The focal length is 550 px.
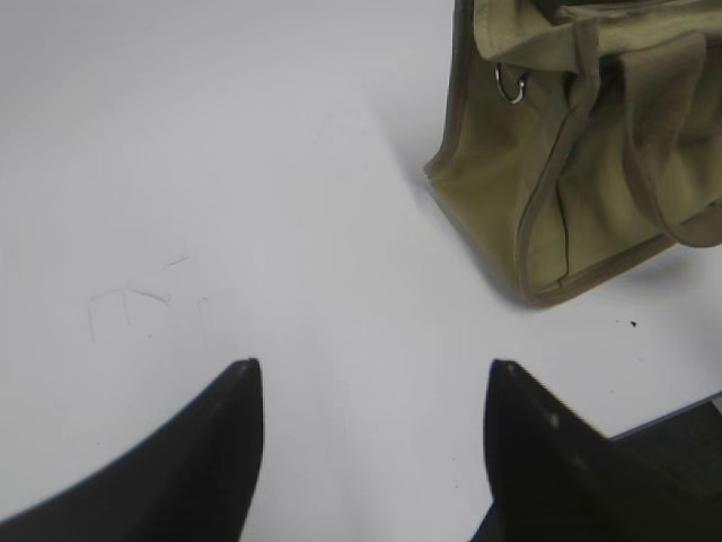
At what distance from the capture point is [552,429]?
88 millimetres

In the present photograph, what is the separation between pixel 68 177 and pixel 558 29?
1.455 feet

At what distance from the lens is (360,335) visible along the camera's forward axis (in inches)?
15.93

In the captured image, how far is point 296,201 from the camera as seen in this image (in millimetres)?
487

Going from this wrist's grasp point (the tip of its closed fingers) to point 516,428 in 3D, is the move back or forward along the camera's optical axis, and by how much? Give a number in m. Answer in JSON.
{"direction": "back", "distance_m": 0.021}

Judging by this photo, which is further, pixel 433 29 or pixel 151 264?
pixel 433 29

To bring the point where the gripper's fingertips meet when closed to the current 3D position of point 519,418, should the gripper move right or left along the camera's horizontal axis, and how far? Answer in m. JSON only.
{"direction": "right", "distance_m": 0.025}

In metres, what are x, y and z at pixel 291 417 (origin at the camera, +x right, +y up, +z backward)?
(-0.046, -0.110, -0.371)

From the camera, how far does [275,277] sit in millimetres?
439

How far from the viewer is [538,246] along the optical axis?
0.373m

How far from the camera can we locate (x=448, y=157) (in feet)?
1.362

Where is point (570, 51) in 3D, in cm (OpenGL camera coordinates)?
(9.9, 9.5, -26.5)

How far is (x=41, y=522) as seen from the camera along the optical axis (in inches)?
2.50

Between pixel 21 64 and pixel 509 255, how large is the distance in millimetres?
572

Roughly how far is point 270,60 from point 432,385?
409 millimetres

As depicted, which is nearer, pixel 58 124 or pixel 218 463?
pixel 218 463

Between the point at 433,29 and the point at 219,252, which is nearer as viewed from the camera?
the point at 219,252

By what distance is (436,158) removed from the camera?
1.409 ft

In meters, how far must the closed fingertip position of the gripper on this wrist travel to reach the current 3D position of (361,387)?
0.267

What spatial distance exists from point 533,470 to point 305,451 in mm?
289

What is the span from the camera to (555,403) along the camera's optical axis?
98mm

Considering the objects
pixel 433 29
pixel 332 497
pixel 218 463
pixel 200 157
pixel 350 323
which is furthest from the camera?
pixel 433 29

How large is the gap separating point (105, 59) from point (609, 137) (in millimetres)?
547

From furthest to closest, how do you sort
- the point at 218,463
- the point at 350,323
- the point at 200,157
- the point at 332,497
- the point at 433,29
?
the point at 433,29 → the point at 200,157 → the point at 350,323 → the point at 332,497 → the point at 218,463

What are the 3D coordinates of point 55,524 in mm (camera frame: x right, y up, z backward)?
(-34, -30, -63)

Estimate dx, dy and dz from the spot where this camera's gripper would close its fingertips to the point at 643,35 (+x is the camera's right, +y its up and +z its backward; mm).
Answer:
(136, 142, -155)

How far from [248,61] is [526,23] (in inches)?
15.01
